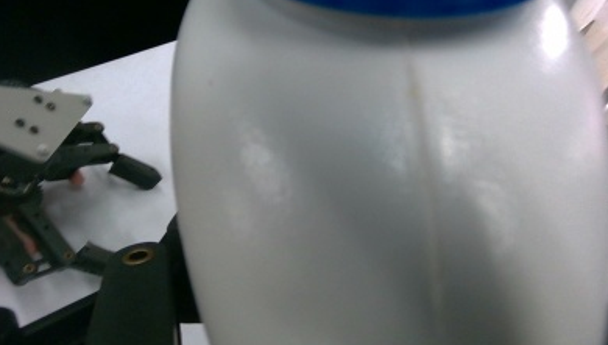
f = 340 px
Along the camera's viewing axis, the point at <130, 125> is 0.371 meters out.
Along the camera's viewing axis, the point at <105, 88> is 0.410 meters out.
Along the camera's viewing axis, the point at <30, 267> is 0.205 meters out.
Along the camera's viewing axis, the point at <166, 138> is 0.360 meters out.
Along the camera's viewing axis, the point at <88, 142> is 0.280 meters out.
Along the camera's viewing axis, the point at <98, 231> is 0.286 meters out.
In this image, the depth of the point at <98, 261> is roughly 0.235 meters.
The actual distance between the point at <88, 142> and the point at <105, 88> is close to 0.165 meters.
